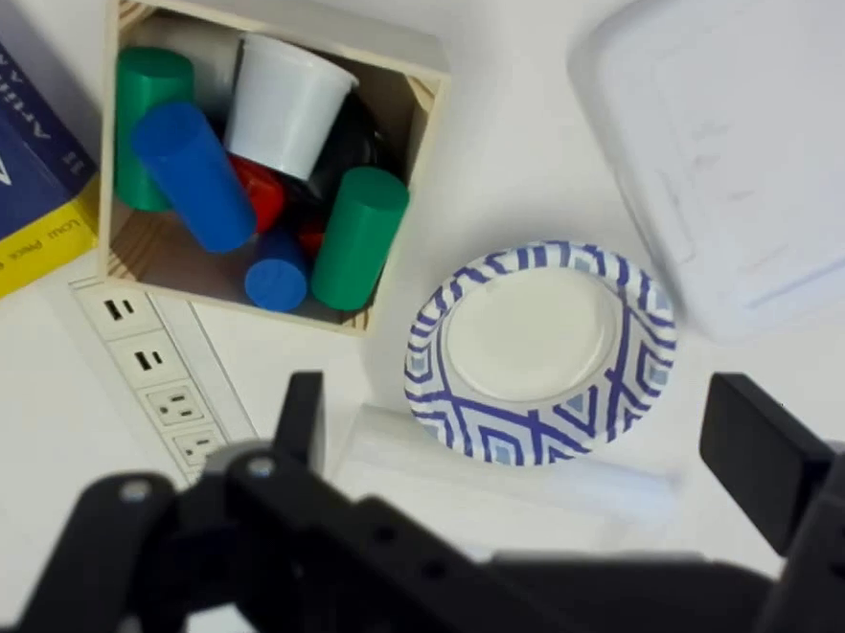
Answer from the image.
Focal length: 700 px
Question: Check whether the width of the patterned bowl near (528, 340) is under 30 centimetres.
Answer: yes

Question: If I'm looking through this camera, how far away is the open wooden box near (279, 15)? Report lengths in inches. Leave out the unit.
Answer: 11.0

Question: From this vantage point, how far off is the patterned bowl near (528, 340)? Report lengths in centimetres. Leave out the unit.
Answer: 41.7

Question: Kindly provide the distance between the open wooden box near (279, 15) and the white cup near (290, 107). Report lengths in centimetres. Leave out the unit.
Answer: 4.1

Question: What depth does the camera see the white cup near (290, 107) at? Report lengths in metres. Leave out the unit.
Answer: 0.270

